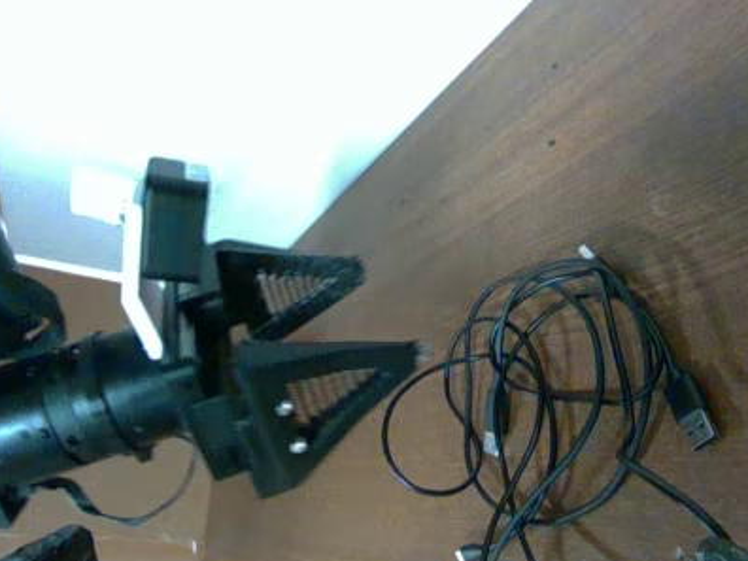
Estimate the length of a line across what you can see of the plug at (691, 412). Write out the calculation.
Real span ≈ 3.3 cm
Edges: (671, 372), (708, 445)
Apparent span = √((708 − 671)² + (445 − 372)²) = 82 px
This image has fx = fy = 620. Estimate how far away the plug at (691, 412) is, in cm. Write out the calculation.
Depth = focal length × real span / apparent span = 620 × 3.3 / 82 = 25.0 cm
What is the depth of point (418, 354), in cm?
26.8
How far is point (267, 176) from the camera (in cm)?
68.5
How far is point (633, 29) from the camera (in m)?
0.327
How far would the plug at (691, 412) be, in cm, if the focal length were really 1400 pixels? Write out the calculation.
Depth = focal length × real span / apparent span = 1400 × 3.3 / 82 = 56.3 cm
